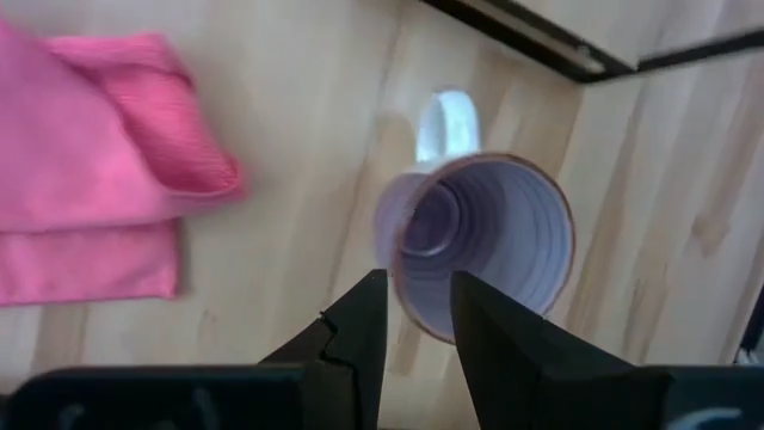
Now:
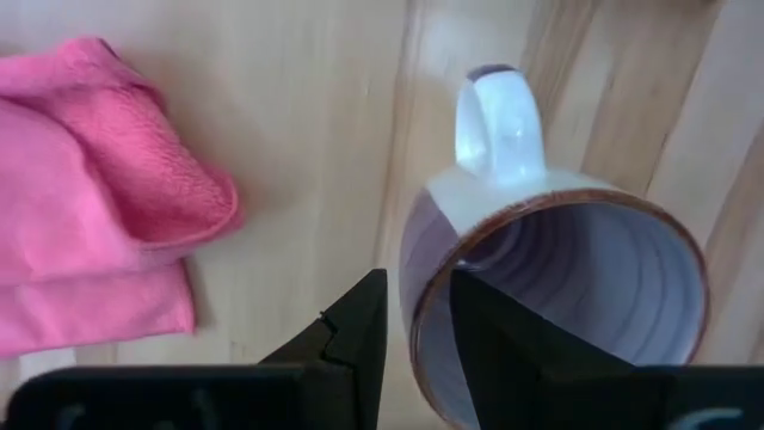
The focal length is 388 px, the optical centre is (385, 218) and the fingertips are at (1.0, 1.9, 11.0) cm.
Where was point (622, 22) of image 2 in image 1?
[528, 93]
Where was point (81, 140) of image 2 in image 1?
[122, 110]
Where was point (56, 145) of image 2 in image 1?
[100, 111]
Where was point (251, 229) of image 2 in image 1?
[242, 208]
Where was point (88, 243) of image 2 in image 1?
[104, 196]
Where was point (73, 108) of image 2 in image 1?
[123, 84]
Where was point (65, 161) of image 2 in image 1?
[104, 125]
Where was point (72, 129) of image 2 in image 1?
[117, 101]
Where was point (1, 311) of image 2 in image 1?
out of view
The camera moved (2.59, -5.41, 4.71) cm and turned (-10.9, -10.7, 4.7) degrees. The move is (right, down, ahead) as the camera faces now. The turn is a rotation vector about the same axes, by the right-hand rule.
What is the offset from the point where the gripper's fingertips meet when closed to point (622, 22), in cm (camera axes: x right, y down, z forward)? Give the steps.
Same point in image 1: (528, 93)
Lens distortion: small
Corrected for the turn = (528, 93) rotated by (10.9, 10.7, -4.7) degrees = (620, -30)
Parallax in y = -30 - 22 = -52 px
Pixels from centre = -30 - 218 = -248 px
Depth = (focal length * move down - pixels from centre * move ahead) / parallax = (388 * (-5.41) - (-248) * 4.71) / (-52) = (-2099.08 - (-1168.08)) / (-52) = -931 / (-52) = 17.9 cm
Right of the camera: about 11.1 cm
Down from the camera: about -9.2 cm
From the fingertips = (right, down, depth) - fingertips = (11.1, -9.2, 17.9) - (1.0, 1.9, 11.0) = (10.1, -11.1, 6.9) cm
If I closed now, would that point be between the fingertips? no
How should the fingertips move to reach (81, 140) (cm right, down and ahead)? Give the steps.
Same point in image 1: (122, 110)
Lens distortion: small
Corrected for the turn = (122, 110) rotated by (10.9, 10.7, -4.7) degrees = (194, 60)
Parallax in x = 194 - 81 = 113 px
Pixels from centre = 194 - 385 = -191 px
Depth = (focal length * move right - pixels from centre * move ahead) / parallax = (388 * 2.59 - (-191) * 4.71) / 113 = (1004.92 - (-899.61)) / 113 = 1904.53 / 113 = 16.9 cm
Right of the camera = (x - centre x) * depth / focal length = (81 - 385) * 16.9 / 388 = -13.2 cm
Down from the camera = (y - centre y) * depth / focal length = (140 - 218) * 16.9 / 388 = -3.4 cm
From the fingertips = (right, down, depth) - fingertips = (-13.2, -3.4, 16.9) - (1.0, 1.9, 11.0) = (-14.2, -5.3, 5.9) cm
If I closed now, would that point be between the fingertips? no
